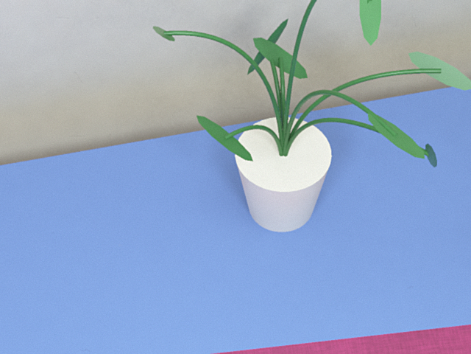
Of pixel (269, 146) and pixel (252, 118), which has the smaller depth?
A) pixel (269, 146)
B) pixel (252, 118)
A) pixel (269, 146)
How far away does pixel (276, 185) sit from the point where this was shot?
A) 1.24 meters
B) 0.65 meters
A) 1.24 meters
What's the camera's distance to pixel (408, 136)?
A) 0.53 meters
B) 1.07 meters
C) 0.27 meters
B) 1.07 meters
